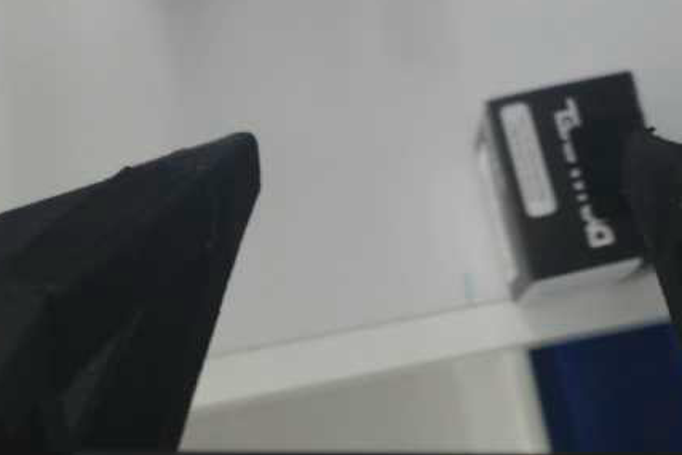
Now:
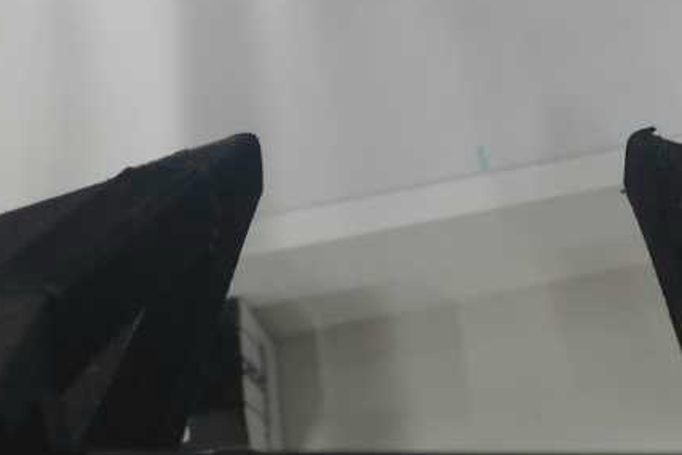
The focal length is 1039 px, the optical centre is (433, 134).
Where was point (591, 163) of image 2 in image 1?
[310, 351]
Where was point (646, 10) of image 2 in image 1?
[383, 153]
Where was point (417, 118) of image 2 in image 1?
hidden
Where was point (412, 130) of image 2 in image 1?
hidden
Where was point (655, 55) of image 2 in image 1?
[389, 213]
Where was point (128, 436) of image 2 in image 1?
on the gripper
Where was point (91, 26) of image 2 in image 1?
out of view
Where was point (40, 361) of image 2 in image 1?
on the gripper
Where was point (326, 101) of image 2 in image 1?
hidden
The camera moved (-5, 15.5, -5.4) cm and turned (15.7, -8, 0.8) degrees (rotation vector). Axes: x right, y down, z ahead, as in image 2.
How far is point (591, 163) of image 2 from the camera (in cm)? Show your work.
Same point in image 1: (310, 351)
Lens distortion: small
Corrected for the turn = (310, 351) rotated by (-15.7, 8, -0.8) degrees = (457, 673)
Disparity in y = 673 - 163 = 510 px
Pixels from centre = 673 - 134 = 539 px
Depth = (focal length · move down - pixels from centre · move ahead) / disparity = (1039 · 15.5 - 539 · (-5.4)) / 510 = (16104.5 - (-2910.6)) / 510 = 19015.1 / 510 = 37.3 cm
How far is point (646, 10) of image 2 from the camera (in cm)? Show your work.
Same point in image 1: (383, 153)
Lens distortion: small
Corrected for the turn = (383, 153) rotated by (-15.7, 8, -0.8) degrees = (533, 447)
Disparity in y = 447 - 10 = 437 px
Pixels from centre = 447 - 134 = 313 px
Depth = (focal length · move down - pixels from centre · move ahead) / disparity = (1039 · 15.5 - 313 · (-5.4)) / 437 = (16104.5 - (-1690.2)) / 437 = 17794.7 / 437 = 40.7 cm
